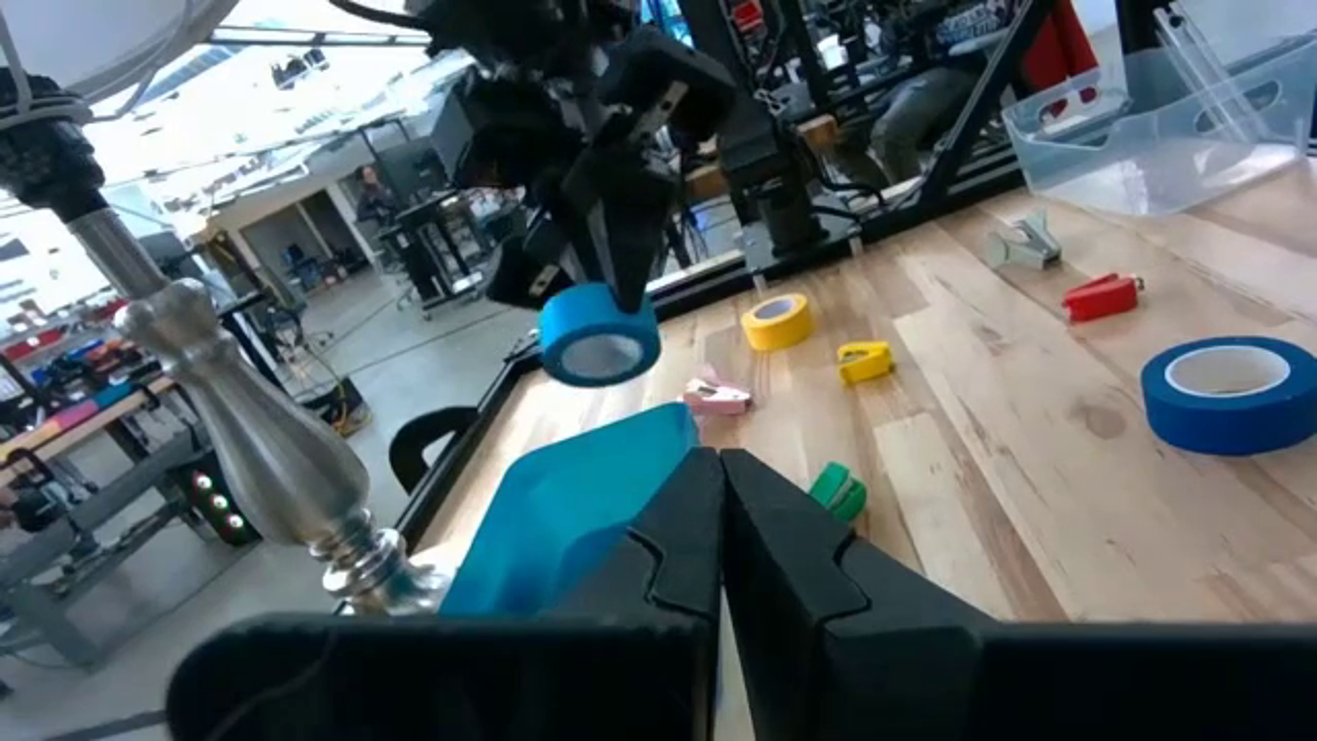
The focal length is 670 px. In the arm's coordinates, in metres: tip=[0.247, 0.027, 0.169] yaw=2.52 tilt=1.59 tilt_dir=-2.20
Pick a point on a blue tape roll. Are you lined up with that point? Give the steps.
Blue tape roll: at (599, 338)
Where the gripper would land if it went straight down: below the picture
Offset right in the picture ≈ -0.053 m
Offset up in the picture ≈ 0.222 m
Picture right, in the arm's axes = (cos(yaw), sin(yaw)) = (cos(2.52), sin(2.52)) = (-0.813, 0.582)
Picture up, in the arm's axes = (-sin(yaw), cos(yaw)) = (-0.582, -0.813)
Move = offset right × picture right + offset up × picture up = -0.053 × (-0.813, 0.582) + 0.222 × (-0.582, -0.813) = (-0.086, -0.211) m
Goal = tip + move = (0.247, 0.027) + (-0.086, -0.211) = (0.161, -0.184) m
Length of the move = √((-0.086)² + (-0.211)²) = 0.228 m
Lined up (within 0.02 m)? 0.228 ≥ 0.02, so no
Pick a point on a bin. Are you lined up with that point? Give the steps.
Bin: at (560, 515)
Where the gripper would land if it went straight down: below the picture
Offset right in the picture ≈ -0.151 m
Offset up in the picture ≈ 0.310 m
Picture right, in the arm's axes = (cos(yaw), sin(yaw)) = (cos(2.52), sin(2.52)) = (-0.813, 0.582)
Picture up, in the arm's axes = (-sin(yaw), cos(yaw)) = (-0.582, -0.813)
Move = offset right × picture right + offset up × picture up = -0.151 × (-0.813, 0.582) + 0.310 × (-0.582, -0.813) = (-0.058, -0.340) m
Goal = tip + move = (0.247, 0.027) + (-0.058, -0.340) = (0.189, -0.313) m
Length of the move = √((-0.058)² + (-0.340)²) = 0.345 m
Lined up (within 0.02 m)? 0.345 ≥ 0.02, so no
